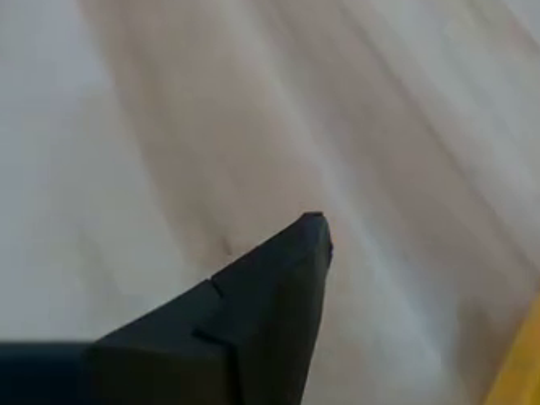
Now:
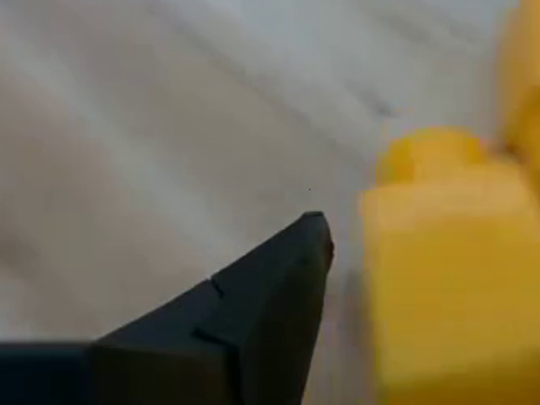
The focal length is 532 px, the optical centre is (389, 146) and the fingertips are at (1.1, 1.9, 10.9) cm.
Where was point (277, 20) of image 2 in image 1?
[494, 122]
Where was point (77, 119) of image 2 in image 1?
[316, 167]
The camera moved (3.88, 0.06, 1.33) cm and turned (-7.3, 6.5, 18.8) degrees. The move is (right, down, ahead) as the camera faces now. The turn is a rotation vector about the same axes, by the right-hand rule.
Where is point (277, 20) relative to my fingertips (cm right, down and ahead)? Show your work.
Same point in image 1: (494, 122)
Lens distortion: small
Corrected for the turn = (494, 122) rotated by (7.3, -6.5, -18.8) degrees = (410, 32)
Parallax in x = 410 − 277 = 133 px
Pixels from centre = 410 − 389 = 21 px
Depth = (focal length × move right − pixels from centre × move ahead) ÷ parallax = (532 × 3.88 − 21 × 1.33) ÷ 133 = (2064.16 − 27.93) ÷ 133 = 2036.23 ÷ 133 = 15.3 cm
Right of the camera = (x − centre x) × depth ÷ focal length = (277 − 389) × 15.3 ÷ 532 = -3.2 cm
Down from the camera = (y − centre y) × depth ÷ focal length = (20 − 146) × 15.3 ÷ 532 = -3.6 cm
From the fingertips = (right, down, depth) − fingertips = (-3.2, -3.6, 15.3) − (1.1, 1.9, 10.9) = (-4.3, -5.5, 4.4) cm
If I closed now, would that point be between the fingertips? no
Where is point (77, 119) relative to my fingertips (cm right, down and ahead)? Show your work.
Same point in image 1: (316, 167)
Lens distortion: small
Corrected for the turn = (316, 167) rotated by (7.3, -6.5, -18.8) degrees = (254, 133)
Parallax in x = 254 − 77 = 177 px
Pixels from centre = 254 − 389 = -135 px
Depth = (focal length × move right − pixels from centre × move ahead) ÷ parallax = (532 × 3.88 − (-135) × 1.33) ÷ 177 = (2064.16 − (-179.55)) ÷ 177 = 2243.71 ÷ 177 = 12.7 cm
Right of the camera = (x − centre x) × depth ÷ focal length = (77 − 389) × 12.7 ÷ 532 = -7.4 cm
Down from the camera = (y − centre y) × depth ÷ focal length = (119 − 146) × 12.7 ÷ 532 = -0.6 cm
From the fingertips = (right, down, depth) − fingertips = (-7.4, -0.6, 12.7) − (1.1, 1.9, 10.9) = (-8.5, -2.5, 1.8) cm
If I closed now, would that point be between the fingertips? no
